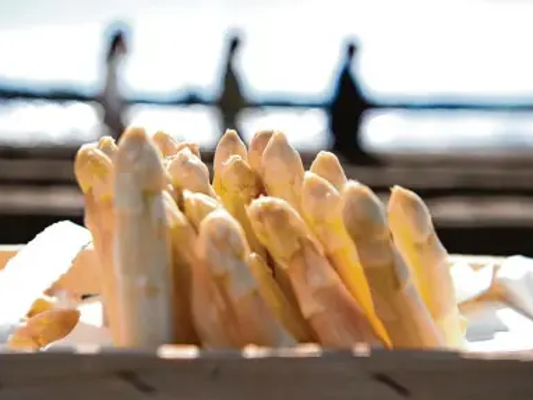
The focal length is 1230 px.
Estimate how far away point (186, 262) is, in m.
0.579
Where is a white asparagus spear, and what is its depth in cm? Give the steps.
Location: (143, 244)
Edge pixels: (134, 127), (148, 347)
Span in the image = √((148 - 134)² + (347 - 127)²) = 220 px
True span ≈ 9.8 cm
Distance from the camera = focal length · true span / span in the image = 1230 · 9.8 / 220 = 54.8 cm
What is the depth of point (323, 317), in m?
0.571
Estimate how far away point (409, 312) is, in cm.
56.4
